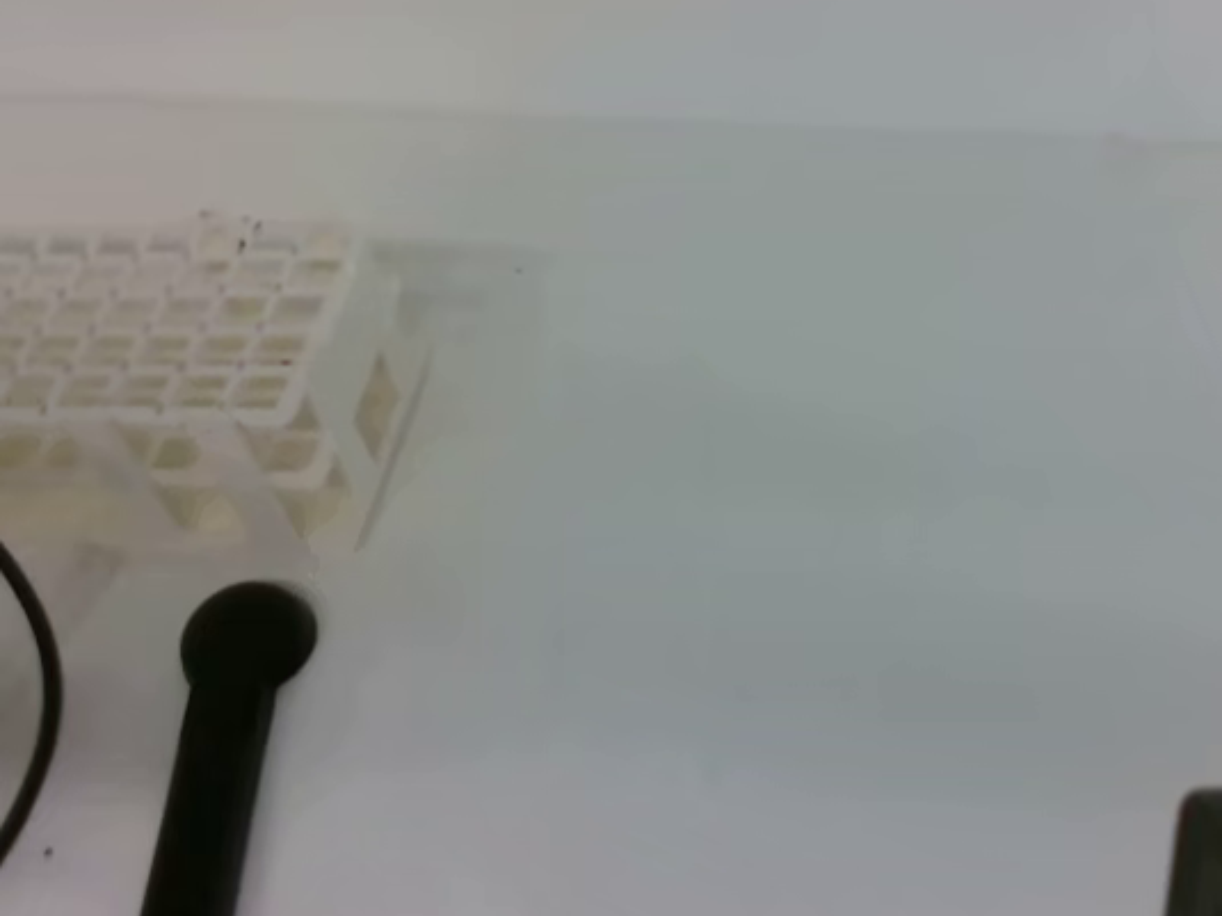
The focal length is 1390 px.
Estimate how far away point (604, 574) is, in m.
0.455
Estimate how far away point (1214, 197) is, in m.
0.558
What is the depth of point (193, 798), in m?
0.395
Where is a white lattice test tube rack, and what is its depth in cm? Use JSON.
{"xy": [211, 375], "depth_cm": 42.9}
